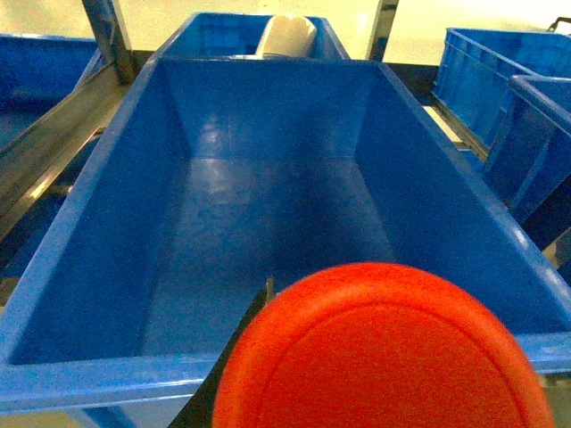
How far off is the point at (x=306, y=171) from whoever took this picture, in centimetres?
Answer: 61.7 cm
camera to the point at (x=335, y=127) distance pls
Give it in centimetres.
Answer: 61.6 cm
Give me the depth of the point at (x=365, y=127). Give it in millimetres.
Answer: 599 mm
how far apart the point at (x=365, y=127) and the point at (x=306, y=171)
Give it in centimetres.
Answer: 12.1 cm
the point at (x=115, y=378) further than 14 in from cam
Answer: no
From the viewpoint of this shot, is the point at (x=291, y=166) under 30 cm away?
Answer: no
